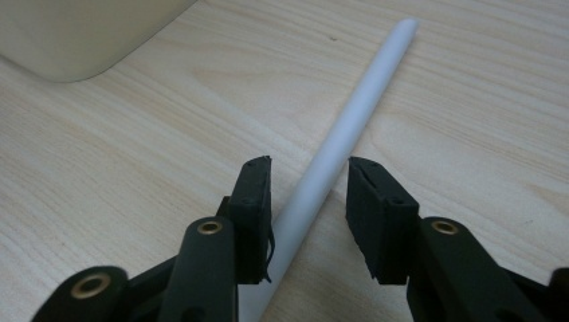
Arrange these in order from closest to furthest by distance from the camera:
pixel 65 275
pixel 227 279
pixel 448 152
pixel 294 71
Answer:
pixel 227 279 → pixel 65 275 → pixel 448 152 → pixel 294 71

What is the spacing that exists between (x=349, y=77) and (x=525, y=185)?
0.087 metres

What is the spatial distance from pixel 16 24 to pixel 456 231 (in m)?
0.171

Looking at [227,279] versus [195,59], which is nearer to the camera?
[227,279]

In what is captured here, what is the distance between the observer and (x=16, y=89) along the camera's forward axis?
145mm

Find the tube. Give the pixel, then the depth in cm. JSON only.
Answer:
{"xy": [356, 114], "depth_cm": 12.5}

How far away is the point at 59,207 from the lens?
0.375ft

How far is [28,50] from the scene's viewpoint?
0.130m

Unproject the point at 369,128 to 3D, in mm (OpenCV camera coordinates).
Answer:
(38, -14, 130)

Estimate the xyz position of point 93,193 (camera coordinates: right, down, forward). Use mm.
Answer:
(-77, 13, 117)

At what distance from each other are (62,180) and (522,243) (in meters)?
0.180

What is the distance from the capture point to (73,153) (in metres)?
0.126

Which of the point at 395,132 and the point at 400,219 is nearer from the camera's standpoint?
the point at 400,219

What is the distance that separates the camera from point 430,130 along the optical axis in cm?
12.8

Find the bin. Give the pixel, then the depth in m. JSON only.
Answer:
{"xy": [74, 34], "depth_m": 0.129}

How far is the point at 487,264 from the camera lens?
2.14 inches

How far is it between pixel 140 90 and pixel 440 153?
14.2 cm

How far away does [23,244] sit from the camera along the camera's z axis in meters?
0.107

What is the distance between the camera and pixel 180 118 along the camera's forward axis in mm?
134
